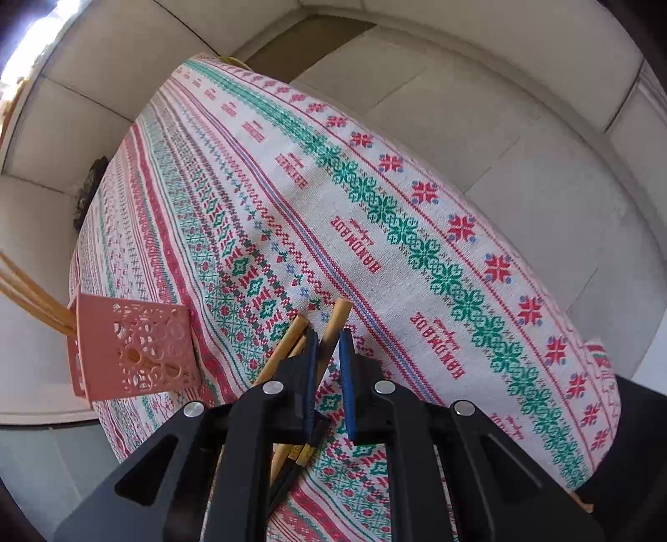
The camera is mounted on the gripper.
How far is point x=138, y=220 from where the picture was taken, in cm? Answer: 25.2 cm
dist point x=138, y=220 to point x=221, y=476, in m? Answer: 0.324 m
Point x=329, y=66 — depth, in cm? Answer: 57.0 cm
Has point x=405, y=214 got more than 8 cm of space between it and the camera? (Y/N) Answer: Y
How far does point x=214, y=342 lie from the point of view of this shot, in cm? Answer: 17.0 cm
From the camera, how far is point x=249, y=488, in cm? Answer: 3.7 cm
